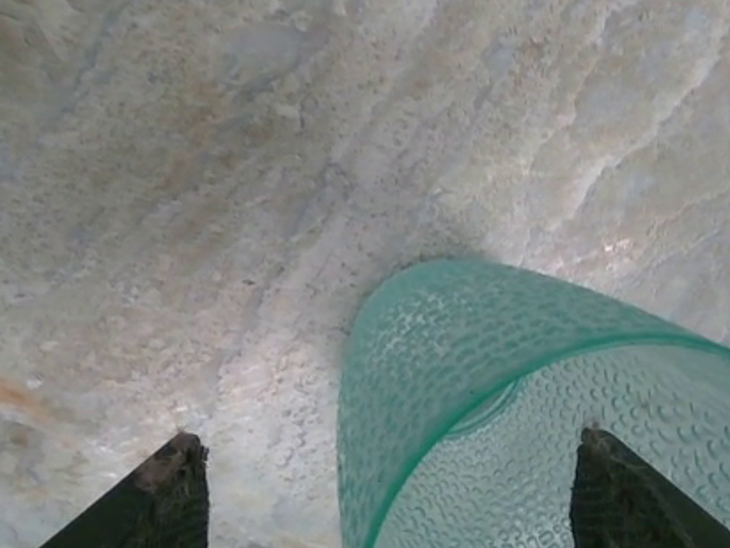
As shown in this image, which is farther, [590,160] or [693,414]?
[590,160]

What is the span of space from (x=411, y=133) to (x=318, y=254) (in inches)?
1.56

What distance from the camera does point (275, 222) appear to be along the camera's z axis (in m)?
0.179

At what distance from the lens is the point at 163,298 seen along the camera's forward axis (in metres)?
0.179

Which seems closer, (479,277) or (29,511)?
(479,277)

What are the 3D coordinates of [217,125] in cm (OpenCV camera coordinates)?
(-3.6, -3.7, 17.0)

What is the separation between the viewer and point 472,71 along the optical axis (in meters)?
0.177

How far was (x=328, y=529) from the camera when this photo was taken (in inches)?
7.97

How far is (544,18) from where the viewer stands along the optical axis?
17.6 cm

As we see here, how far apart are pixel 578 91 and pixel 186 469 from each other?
0.143 metres

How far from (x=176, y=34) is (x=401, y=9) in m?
0.055

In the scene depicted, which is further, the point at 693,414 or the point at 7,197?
the point at 7,197

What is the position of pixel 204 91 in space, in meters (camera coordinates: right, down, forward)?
(-0.039, -0.044, 0.168)

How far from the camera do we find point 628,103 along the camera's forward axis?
18.6cm

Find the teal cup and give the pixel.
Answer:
(528, 488)

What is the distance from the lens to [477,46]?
6.91 inches

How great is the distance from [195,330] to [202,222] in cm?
2.9

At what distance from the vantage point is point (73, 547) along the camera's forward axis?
2.61 inches
